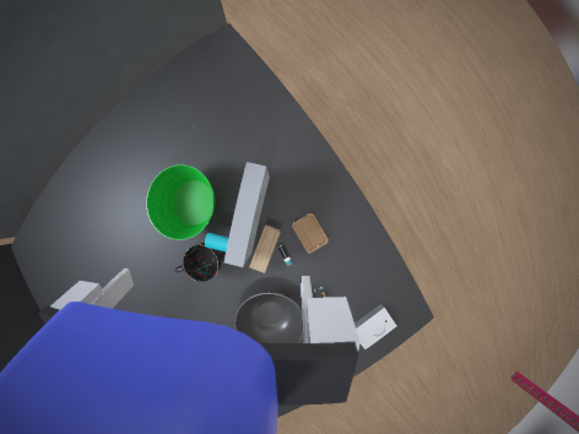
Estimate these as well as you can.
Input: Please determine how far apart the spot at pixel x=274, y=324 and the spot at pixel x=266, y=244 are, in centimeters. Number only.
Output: 20.9
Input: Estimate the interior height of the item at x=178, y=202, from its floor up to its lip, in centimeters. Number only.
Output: 9.0
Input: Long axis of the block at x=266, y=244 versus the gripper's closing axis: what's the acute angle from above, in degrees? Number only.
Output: 69
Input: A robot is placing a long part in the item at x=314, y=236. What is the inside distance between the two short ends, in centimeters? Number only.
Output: 6.8
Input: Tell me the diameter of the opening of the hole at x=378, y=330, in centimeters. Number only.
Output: 3.6
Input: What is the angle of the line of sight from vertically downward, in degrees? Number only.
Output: 3
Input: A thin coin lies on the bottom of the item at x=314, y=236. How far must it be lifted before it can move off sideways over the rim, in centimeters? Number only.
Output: 0.8
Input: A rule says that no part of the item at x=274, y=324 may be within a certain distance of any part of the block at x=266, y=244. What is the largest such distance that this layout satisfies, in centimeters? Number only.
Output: 3.9
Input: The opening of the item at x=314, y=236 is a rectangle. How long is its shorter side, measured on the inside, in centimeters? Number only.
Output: 4.5
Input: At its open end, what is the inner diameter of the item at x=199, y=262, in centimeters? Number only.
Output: 7.6
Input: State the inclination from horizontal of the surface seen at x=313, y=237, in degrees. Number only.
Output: 1
